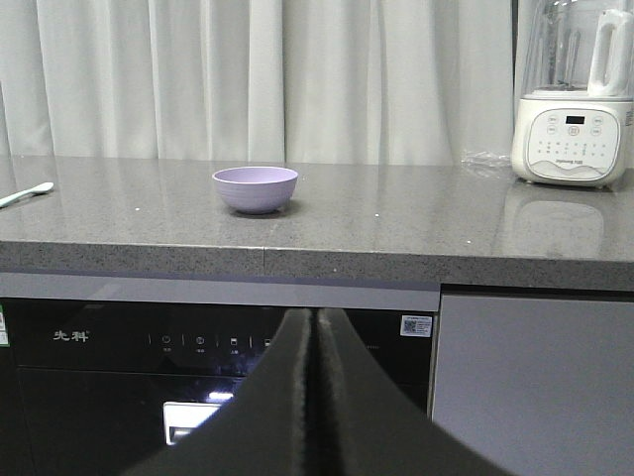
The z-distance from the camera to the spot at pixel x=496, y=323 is 64.3 centimeters.
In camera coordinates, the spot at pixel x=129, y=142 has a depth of 126.3 centimeters.
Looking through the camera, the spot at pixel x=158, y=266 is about 63.7 centimeters away.
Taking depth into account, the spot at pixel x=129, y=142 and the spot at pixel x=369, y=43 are 64.6 centimeters apart.
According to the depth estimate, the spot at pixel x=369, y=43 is 116.9 centimeters from the camera.
